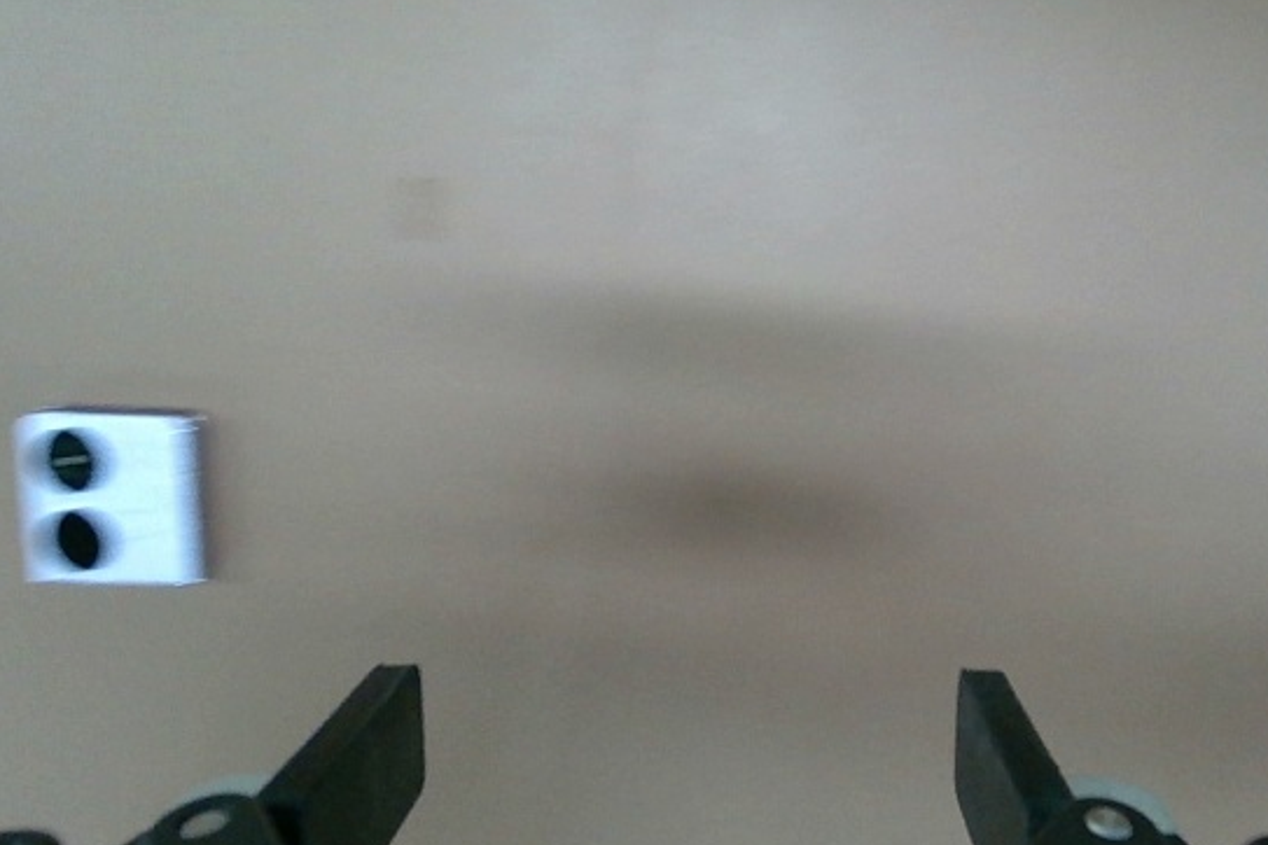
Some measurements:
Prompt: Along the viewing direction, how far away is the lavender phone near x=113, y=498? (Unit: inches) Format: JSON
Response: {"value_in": 16.9}

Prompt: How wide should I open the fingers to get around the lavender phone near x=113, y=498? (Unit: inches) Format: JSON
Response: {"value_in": 3.3}

